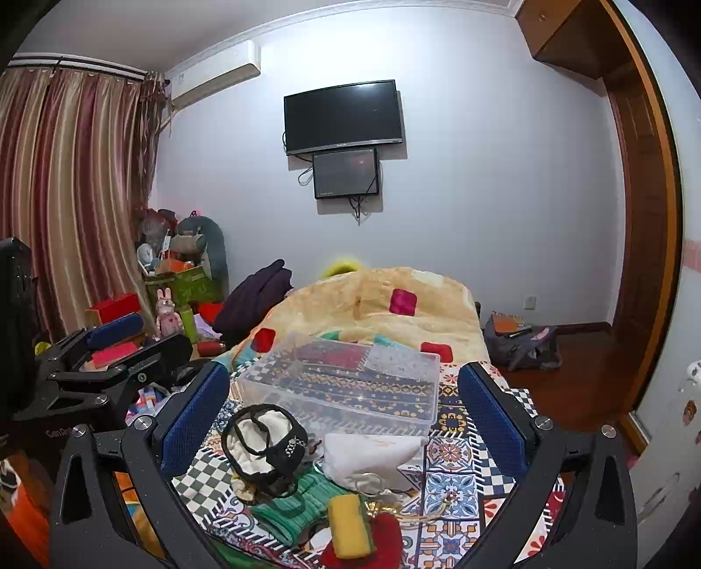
Work out how far the folded beige quilt at (373, 301) is from the camera's viewpoint. Report lengths in millimeters.
Answer:
875mm
How do the white pouch at (373, 454) and the bag at (520, 341) compare, which is closer to the camera?
Answer:
the white pouch
Report the point-to-point distance between the bag at (520, 341) and the folded beige quilt at (373, 301). Report lengths in millimeters.
Answer:
969mm
